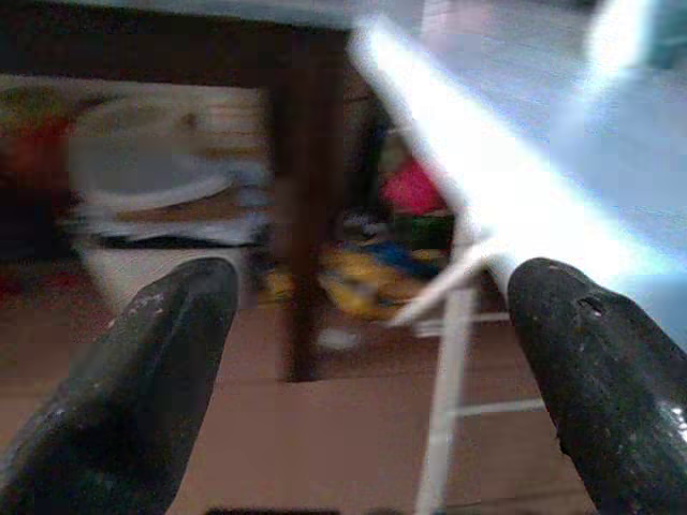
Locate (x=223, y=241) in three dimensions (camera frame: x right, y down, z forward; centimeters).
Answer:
(-25.9, -3.2, 90.1)

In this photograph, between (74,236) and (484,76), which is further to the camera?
(74,236)

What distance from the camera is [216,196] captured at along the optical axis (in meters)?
0.96

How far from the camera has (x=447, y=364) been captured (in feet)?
2.26

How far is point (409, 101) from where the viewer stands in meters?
0.39

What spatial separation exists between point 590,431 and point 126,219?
0.98 m

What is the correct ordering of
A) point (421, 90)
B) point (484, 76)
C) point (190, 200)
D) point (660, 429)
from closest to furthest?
point (660, 429) < point (484, 76) < point (421, 90) < point (190, 200)

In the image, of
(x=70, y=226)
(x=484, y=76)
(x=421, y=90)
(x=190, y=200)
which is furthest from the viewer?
(x=70, y=226)

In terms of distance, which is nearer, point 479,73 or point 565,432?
point 565,432

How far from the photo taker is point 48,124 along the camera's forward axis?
3.110ft

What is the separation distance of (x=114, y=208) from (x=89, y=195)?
8.0cm

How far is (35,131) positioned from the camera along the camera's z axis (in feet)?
3.05

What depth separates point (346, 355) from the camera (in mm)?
987

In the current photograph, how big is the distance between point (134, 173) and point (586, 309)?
105.4cm

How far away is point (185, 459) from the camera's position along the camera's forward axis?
0.07m

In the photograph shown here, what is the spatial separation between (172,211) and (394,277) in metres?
0.49

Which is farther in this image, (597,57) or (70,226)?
(70,226)

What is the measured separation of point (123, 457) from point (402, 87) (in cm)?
39.8

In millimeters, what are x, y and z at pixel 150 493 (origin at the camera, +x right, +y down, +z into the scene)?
(-30, 36, 65)

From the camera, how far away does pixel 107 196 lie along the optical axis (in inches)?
35.57

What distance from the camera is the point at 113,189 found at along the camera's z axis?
0.92 meters

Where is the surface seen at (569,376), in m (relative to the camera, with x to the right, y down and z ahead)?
(0.038, 0.021, 0.074)
